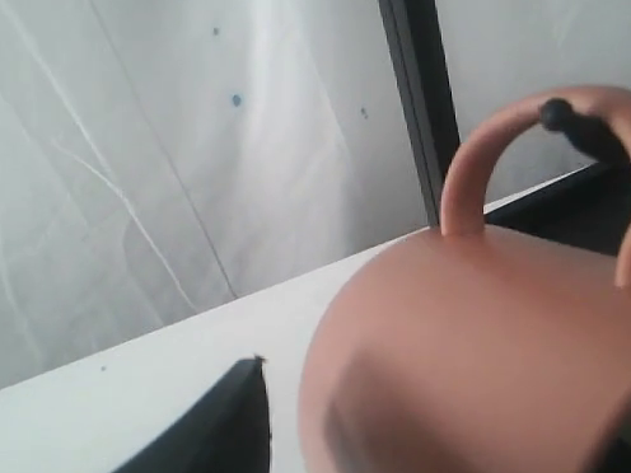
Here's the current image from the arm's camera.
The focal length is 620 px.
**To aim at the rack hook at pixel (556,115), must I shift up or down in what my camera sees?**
Shift up.

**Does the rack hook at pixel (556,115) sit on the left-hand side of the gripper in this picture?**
no

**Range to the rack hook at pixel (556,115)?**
The depth is 102mm.

